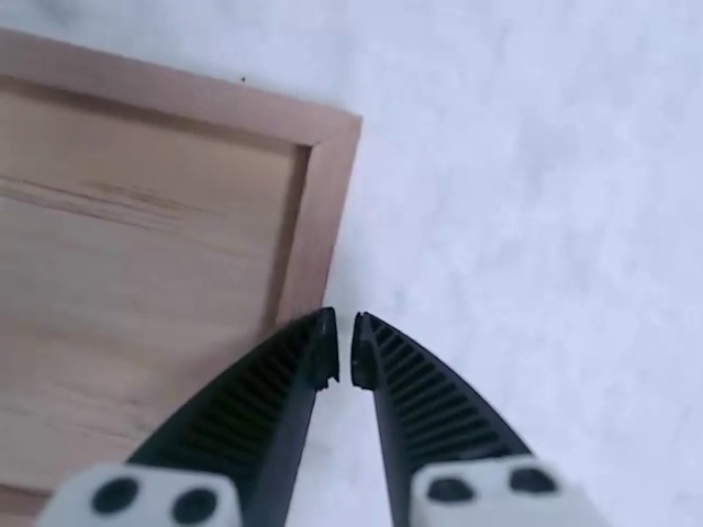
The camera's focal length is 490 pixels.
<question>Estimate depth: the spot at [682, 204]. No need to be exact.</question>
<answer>0.15 meters</answer>
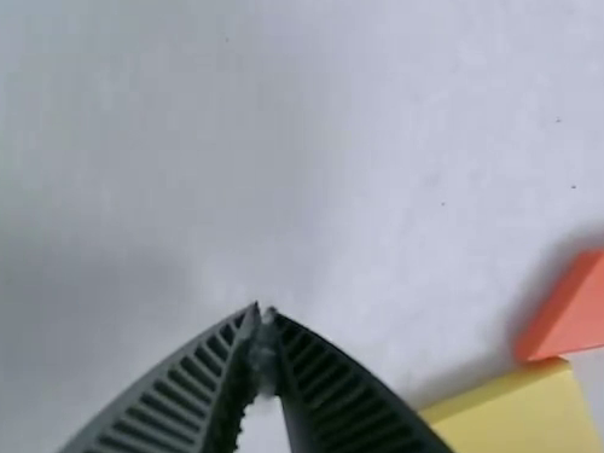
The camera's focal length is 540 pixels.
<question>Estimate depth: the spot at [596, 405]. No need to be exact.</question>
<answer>0.15 meters</answer>
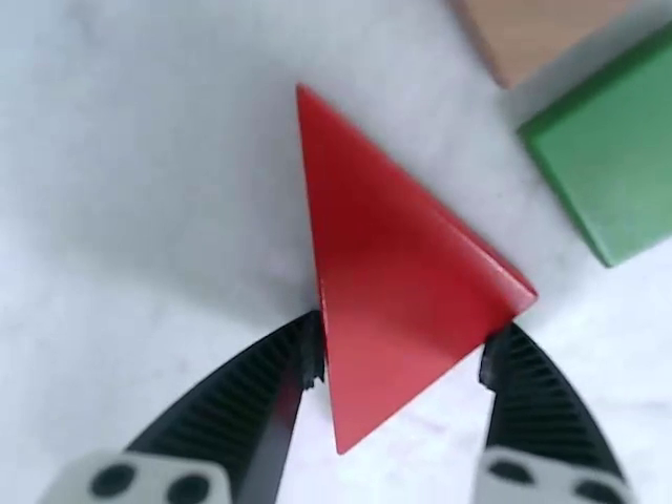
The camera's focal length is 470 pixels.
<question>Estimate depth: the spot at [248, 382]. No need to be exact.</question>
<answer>0.10 meters</answer>
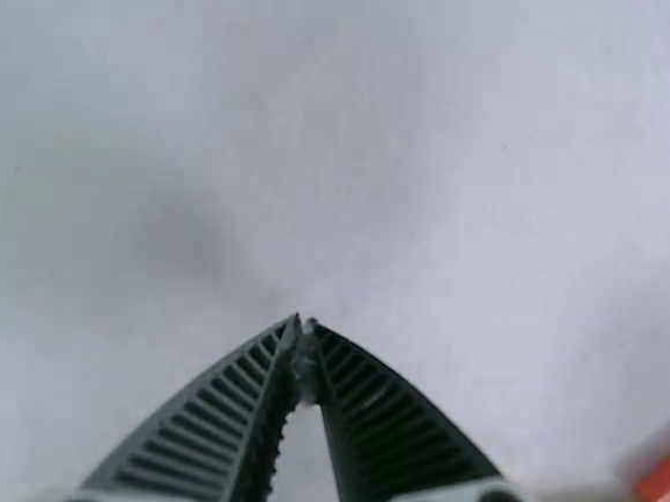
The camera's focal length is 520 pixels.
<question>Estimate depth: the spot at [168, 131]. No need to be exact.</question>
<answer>0.15 meters</answer>
